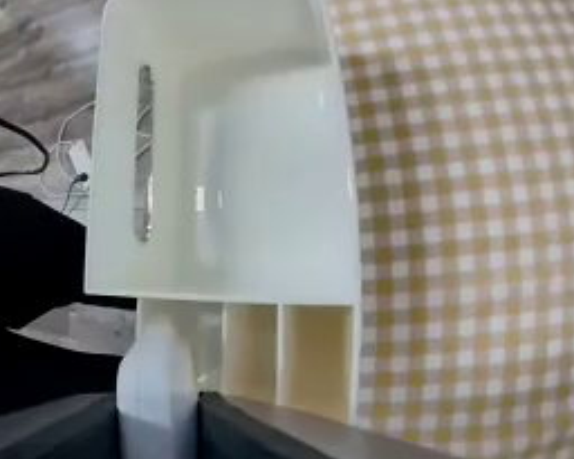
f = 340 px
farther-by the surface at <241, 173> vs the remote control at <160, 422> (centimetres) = 16.0
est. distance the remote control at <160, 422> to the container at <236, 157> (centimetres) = 19.3
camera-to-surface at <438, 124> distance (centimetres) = 23.1
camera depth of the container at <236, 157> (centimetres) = 24.3
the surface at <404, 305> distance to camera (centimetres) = 22.1
